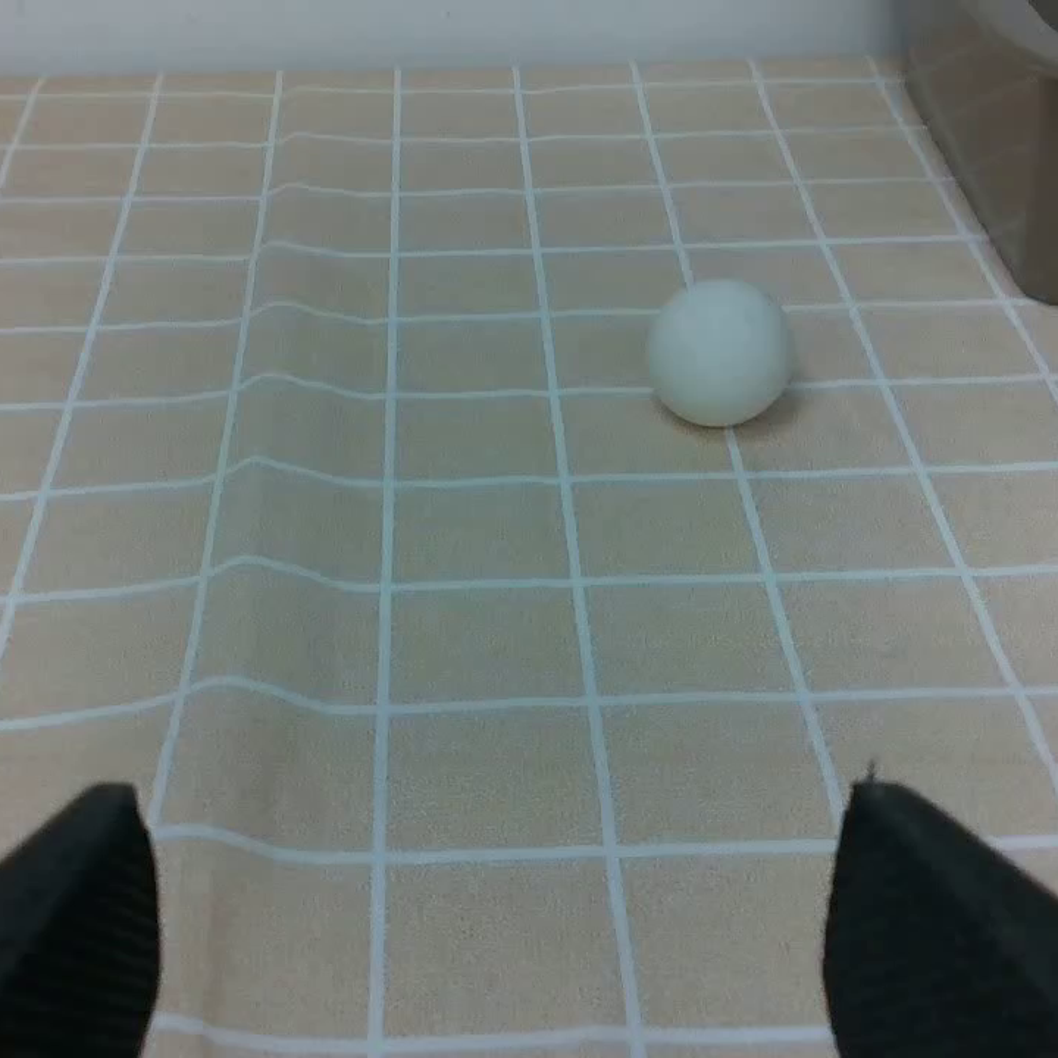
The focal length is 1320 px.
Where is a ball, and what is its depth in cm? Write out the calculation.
Location: (719, 347)
Opposite edges: (647, 354), (792, 354)
Apparent size = 792 - 647 = 145 px
Real size ≈ 3.9 cm
Depth = focal length × real size / apparent size = 1320 × 3.9 / 145 = 35.5 cm
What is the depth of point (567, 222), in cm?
45.4
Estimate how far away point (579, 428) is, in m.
0.373
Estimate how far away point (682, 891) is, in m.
0.266
